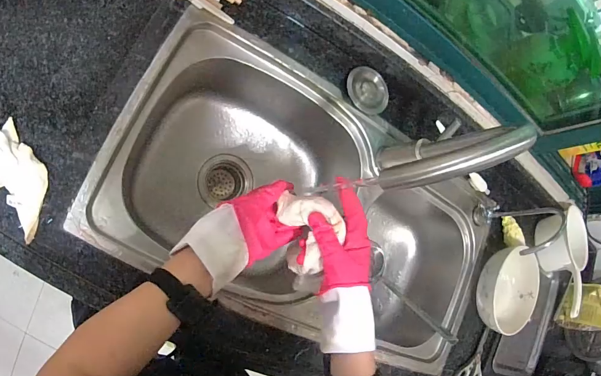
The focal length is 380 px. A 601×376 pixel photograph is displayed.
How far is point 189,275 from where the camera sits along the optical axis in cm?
36.7

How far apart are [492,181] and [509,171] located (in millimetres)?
47

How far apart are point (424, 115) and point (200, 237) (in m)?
0.485

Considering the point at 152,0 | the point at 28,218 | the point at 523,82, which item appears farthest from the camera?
the point at 523,82

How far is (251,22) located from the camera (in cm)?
55.4

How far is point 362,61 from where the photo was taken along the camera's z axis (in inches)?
24.15

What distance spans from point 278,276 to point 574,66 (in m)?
0.686

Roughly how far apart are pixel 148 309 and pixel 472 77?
0.610 meters

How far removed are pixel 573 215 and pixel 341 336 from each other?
2.208 feet

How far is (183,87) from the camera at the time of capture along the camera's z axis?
0.630m

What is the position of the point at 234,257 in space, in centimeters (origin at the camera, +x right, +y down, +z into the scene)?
(-7.1, 7.5, 40.1)

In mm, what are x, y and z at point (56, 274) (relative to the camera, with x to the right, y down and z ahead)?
(-313, 117, 407)

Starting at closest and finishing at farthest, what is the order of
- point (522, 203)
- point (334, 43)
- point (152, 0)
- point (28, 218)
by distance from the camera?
point (28, 218)
point (152, 0)
point (334, 43)
point (522, 203)

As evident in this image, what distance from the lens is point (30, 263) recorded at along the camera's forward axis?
0.392 meters

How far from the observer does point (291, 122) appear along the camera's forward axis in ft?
2.302

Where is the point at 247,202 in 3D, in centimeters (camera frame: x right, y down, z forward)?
(-6.2, 1.8, 43.7)

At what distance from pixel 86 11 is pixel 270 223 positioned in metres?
0.407

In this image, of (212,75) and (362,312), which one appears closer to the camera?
(362,312)

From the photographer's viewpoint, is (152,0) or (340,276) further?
(152,0)

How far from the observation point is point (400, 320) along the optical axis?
0.821m

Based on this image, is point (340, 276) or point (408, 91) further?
point (408, 91)

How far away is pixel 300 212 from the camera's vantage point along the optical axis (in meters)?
0.471

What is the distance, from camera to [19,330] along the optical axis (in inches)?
35.90
